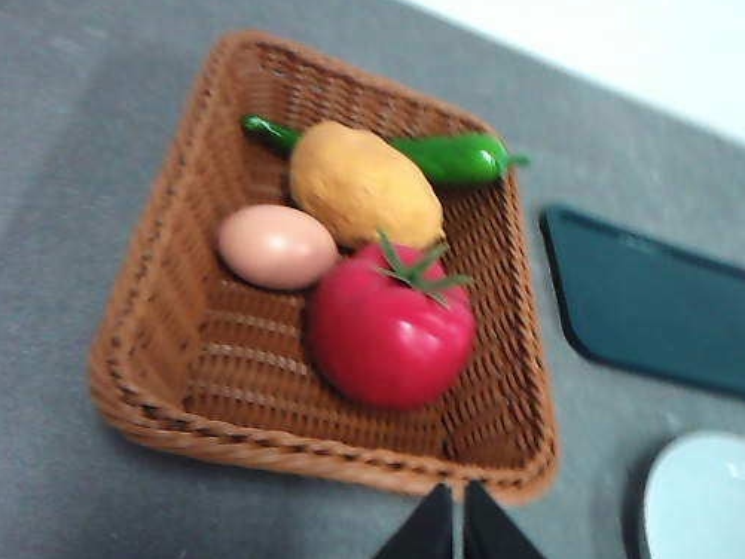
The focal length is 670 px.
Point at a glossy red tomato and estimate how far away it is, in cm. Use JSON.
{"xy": [390, 335], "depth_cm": 29.5}
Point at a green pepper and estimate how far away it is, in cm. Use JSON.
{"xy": [451, 159], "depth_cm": 42.4}
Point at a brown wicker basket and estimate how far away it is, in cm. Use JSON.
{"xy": [152, 362], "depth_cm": 27.7}
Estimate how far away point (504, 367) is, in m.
0.351
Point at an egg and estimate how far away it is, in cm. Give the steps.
Location: (277, 246)
Endpoints: (217, 239), (340, 256)
Span in pixels = √((340 − 217)² + (256 − 239)²) = 124 px
Physical span ≈ 6.1 cm
Distance = focal length × physical span / span in pixels = 670 × 6.1 / 124 = 33.0 cm
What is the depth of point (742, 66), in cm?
78.9
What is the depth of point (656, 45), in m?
0.758
